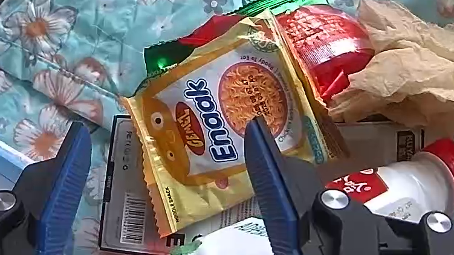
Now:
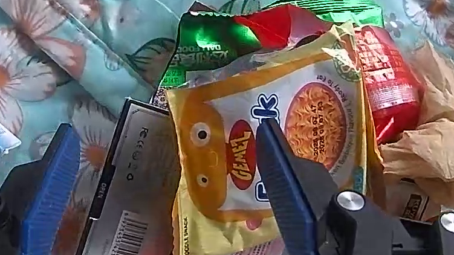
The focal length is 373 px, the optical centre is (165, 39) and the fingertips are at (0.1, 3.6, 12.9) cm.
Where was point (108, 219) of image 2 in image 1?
[116, 202]
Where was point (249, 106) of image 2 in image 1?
[181, 91]
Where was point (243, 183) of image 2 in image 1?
[199, 150]
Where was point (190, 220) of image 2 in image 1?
[171, 189]
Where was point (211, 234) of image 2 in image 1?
[191, 197]
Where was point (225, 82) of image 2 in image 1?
[161, 80]
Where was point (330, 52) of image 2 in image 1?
[246, 36]
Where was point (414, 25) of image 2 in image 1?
out of view
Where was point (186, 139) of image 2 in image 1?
[150, 127]
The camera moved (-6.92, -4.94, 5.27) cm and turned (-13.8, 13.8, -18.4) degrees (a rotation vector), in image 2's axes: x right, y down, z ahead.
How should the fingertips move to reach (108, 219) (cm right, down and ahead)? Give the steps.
In image 1: (116, 202)
Lens distortion: noticeable, but triangulation still works here
Without the rotation = (116, 202) rotated by (13.8, -13.8, 18.4) degrees = (-9, 75)
Parallax in y = 75 − 219 = -144 px
Pixels from centre = 75 − 39 = 36 px
Depth = (focal length × move down − pixels from centre × move ahead) / parallax = (373 × (-4.94) − 36 × 5.27) / (-144) = (-1842.62 − 189.72) / (-144) = -2032.34 / (-144) = 14.1 cm
Right of the camera ≈ -2.4 cm
Down from the camera ≈ 7.5 cm
From the fingertips = (right, down, depth) − fingertips = (-2.4, 7.5, 14.1) − (0.1, 3.6, 12.9) = (-2.5, 3.9, 1.2) cm
If I closed now, would that point be between the fingertips? no
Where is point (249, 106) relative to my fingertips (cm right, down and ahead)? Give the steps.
In image 1: (181, 91)
Lens distortion: small
Without the rotation = (181, 91) rotated by (13.8, -13.8, 18.4) degrees = (88, -10)
Parallax in x = 88 − 249 = -161 px
Pixels from centre = 88 − 165 = -77 px
Depth = (focal length × move right − pixels from centre × move ahead) / parallax = (373 × (-6.92) − (-77) × 5.27) / (-161) = (-2581.16 − (-405.79)) / (-161) = -2175.37 / (-161) = 13.5 cm
Right of the camera = (x − centre x) × depth / focal length = (249 − 165) × 13.5 / 373 = 3.0 cm
Down from the camera = (y − centre y) × depth / focal length = (106 − 39) × 13.5 / 373 = 2.4 cm
From the fingertips = (right, down, depth) − fingertips = (3.0, 2.4, 13.5) − (0.1, 3.6, 12.9) = (2.9, -1.2, 0.6) cm
If I closed now, would that point be between the fingertips? maybe
